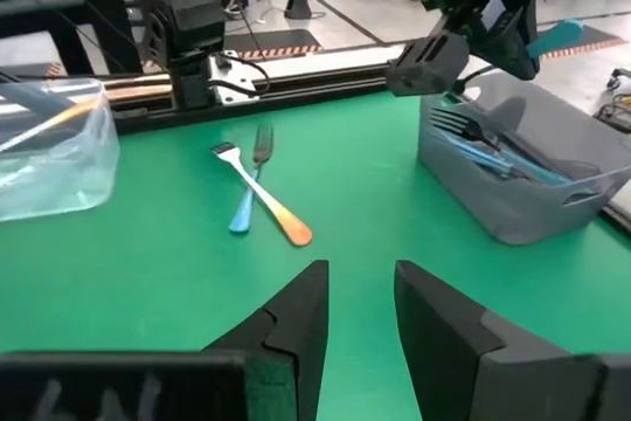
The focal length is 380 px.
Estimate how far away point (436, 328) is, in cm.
7.4
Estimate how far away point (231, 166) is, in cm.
45.2
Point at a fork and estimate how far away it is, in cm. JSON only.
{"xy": [296, 229], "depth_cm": 37.3}
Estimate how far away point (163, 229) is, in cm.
37.2
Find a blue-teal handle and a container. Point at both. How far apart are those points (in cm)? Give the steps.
Blue-teal handle: at (242, 220), depth: about 38.1 cm
Container: at (525, 209), depth: about 34.0 cm
Difference in the image plane: about 26.4 cm
Depth difference = 38.1 - 34.0 = 4.1 cm
Straight-line distance = sqrt(difference in the image plane^2 + depth difference^2) = sqrt(26.4^2 + 4.1^2) = 26.7 cm
